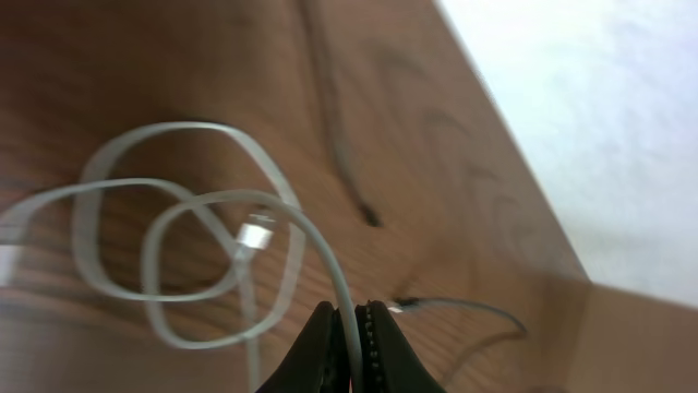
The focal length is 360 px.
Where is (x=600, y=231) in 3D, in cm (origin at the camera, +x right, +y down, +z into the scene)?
(49.7, 7.0, 70.1)

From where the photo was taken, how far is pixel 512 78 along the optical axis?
404 mm

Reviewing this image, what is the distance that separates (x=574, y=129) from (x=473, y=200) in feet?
0.502

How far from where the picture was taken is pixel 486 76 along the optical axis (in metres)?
0.419

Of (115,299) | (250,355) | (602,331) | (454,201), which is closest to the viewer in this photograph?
(115,299)

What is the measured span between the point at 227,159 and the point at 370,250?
0.159 m

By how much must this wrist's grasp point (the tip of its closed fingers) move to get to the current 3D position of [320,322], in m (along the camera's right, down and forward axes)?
(-0.006, -0.006, -0.017)

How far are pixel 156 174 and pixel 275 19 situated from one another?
12.5 centimetres

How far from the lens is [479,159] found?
1.491ft

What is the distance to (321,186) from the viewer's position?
10.88 inches

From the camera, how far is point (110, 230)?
18.1cm

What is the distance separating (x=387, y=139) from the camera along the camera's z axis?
0.324 meters

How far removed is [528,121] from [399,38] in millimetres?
244

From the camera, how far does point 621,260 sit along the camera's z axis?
79.5cm

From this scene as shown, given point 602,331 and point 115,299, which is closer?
point 115,299

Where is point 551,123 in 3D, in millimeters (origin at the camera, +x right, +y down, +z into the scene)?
(255, -93, 450)

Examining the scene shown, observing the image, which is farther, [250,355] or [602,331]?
[602,331]

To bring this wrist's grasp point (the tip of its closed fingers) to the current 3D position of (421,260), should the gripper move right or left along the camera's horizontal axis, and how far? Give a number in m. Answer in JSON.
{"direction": "right", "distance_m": 0.078}

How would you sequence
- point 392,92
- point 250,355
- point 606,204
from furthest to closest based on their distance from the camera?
point 606,204 > point 392,92 > point 250,355

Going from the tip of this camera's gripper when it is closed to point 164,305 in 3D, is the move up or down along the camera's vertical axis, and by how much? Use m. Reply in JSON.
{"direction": "down", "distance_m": 0.029}

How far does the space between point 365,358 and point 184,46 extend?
0.193 meters

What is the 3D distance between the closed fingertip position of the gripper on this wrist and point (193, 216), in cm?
14.9

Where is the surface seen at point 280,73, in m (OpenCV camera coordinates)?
(-0.048, -0.083, 0.239)

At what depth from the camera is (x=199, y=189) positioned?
21.0cm

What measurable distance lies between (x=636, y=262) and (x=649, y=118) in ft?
1.808

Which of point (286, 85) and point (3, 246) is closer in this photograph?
point (3, 246)

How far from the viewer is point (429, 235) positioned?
15.49 inches
